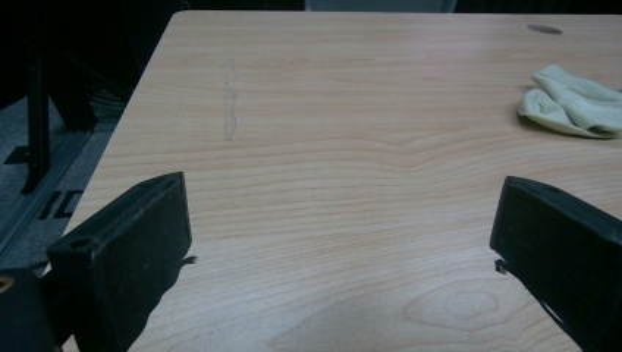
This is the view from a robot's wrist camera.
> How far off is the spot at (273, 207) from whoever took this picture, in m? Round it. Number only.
0.18
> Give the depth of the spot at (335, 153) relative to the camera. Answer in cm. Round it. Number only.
22
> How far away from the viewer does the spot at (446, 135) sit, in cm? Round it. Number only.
25
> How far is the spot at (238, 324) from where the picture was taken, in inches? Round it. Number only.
5
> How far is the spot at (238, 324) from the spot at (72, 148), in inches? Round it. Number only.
51
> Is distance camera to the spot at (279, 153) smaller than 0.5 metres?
Yep.
